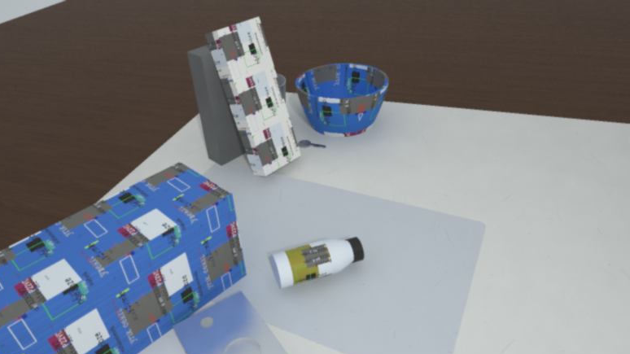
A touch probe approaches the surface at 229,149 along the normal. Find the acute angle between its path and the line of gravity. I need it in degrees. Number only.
90
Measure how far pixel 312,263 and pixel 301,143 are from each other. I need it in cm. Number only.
34
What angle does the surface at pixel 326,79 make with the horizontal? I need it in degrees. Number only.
77
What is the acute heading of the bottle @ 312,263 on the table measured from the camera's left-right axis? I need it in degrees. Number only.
20
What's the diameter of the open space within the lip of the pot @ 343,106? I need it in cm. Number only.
16
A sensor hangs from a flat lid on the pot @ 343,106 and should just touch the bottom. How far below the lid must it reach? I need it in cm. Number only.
8
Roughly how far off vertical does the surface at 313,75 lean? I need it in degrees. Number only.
9
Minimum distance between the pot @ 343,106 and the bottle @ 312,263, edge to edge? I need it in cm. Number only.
29
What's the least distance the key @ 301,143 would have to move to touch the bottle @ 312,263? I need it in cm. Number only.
27
